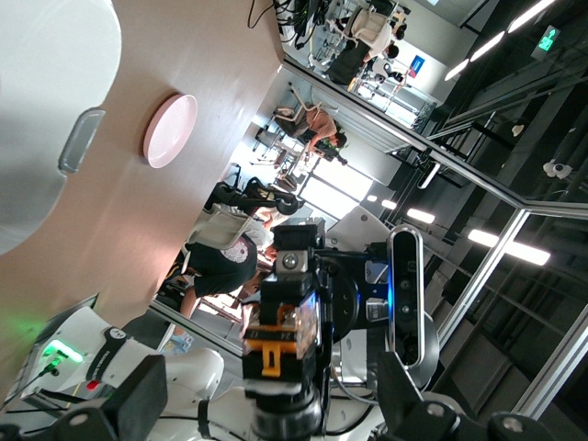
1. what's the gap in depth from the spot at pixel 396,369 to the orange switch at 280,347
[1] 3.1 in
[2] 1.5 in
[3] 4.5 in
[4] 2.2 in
2
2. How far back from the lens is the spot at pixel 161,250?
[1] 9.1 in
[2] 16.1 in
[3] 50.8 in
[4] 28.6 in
3
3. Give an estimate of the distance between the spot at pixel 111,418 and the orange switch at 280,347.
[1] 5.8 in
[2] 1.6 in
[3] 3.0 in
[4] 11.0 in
3
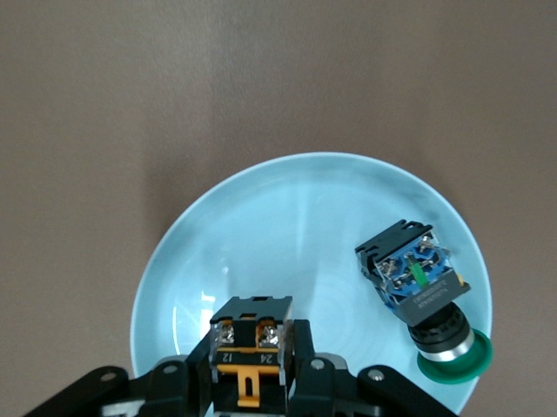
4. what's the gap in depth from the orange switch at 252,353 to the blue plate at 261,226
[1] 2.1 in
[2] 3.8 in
1
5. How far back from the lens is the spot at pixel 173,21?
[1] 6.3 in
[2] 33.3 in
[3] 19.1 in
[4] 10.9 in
1
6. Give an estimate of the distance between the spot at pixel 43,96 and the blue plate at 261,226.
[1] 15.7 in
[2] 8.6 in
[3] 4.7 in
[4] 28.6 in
3
